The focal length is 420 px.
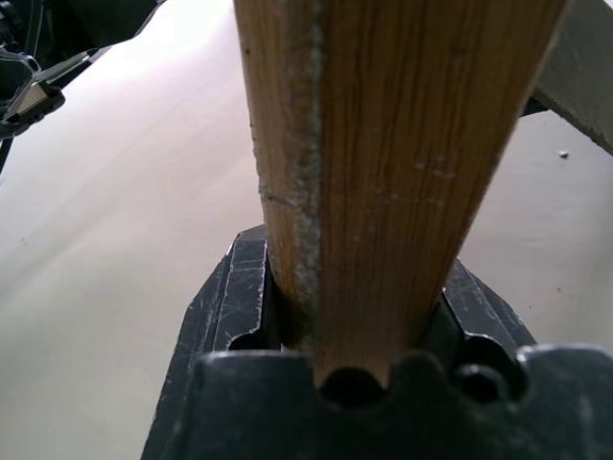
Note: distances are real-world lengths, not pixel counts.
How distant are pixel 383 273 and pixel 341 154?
0.019m

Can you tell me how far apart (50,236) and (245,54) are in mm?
321

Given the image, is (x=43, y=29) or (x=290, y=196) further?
(x=43, y=29)

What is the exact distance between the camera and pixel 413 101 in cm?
6.1

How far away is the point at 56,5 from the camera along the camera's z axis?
0.644ft

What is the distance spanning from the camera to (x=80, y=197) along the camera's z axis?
342 millimetres

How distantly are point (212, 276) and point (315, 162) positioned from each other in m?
0.028

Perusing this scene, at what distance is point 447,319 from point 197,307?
0.041 metres

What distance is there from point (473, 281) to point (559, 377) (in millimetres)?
21

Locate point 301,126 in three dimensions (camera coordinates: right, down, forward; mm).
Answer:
(-1, -15, 63)

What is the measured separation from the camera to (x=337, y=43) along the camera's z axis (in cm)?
5.4

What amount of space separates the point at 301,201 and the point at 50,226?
0.336m

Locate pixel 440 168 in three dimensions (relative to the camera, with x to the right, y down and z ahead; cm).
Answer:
(2.1, -1.0, 6.7)

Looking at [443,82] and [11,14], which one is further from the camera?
[11,14]

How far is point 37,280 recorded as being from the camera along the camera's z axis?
0.289 metres

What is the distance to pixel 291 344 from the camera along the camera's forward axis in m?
0.075

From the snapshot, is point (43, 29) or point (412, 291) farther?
point (43, 29)

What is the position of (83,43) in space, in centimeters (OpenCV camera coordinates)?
(-11.2, -9.4, 20.9)

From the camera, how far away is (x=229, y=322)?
2.56 inches

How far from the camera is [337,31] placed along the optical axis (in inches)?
2.11

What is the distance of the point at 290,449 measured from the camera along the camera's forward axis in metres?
0.052
